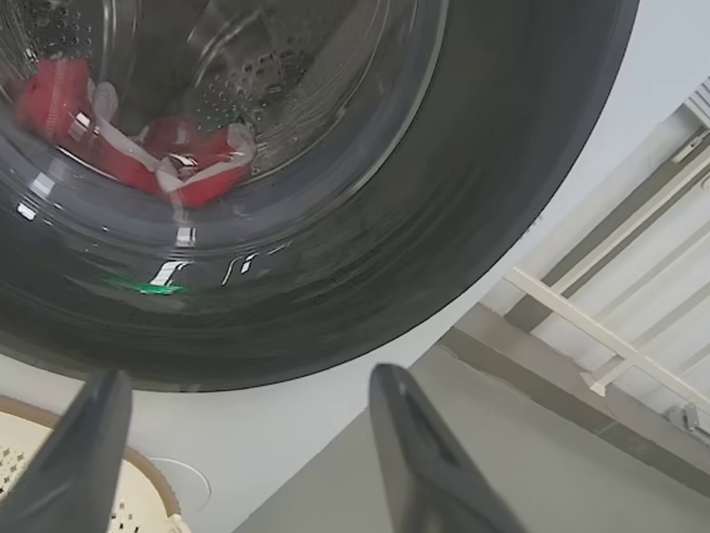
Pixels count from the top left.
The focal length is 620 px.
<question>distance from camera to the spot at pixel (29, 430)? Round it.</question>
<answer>about 47 centimeters</answer>
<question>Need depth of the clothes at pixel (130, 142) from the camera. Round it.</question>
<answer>about 47 centimeters</answer>
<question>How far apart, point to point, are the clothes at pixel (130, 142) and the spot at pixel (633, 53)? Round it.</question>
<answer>about 35 centimeters</answer>
